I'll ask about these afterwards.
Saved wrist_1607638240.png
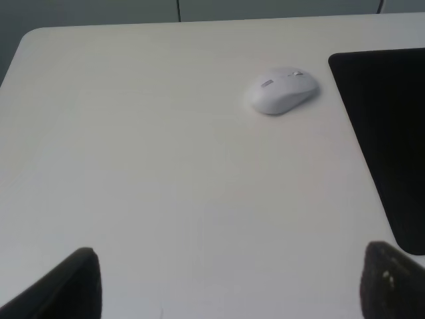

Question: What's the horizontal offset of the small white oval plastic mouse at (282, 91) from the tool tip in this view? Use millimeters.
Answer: Right 86 mm.

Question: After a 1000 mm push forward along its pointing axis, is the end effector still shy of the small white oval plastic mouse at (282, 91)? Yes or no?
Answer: No.

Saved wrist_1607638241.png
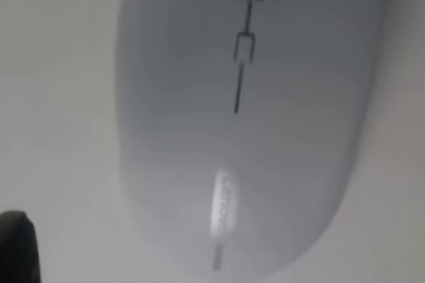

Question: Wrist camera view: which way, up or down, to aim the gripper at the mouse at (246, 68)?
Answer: Up.

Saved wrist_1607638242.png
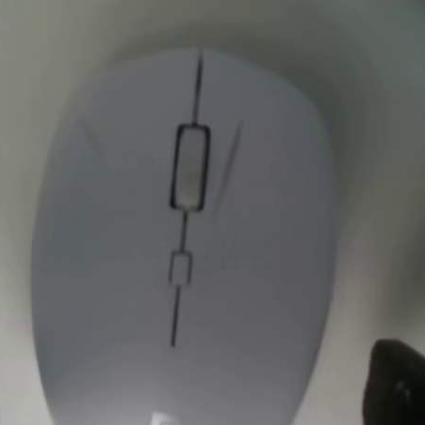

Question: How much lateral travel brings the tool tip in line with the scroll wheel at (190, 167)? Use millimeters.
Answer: Right 3 mm.

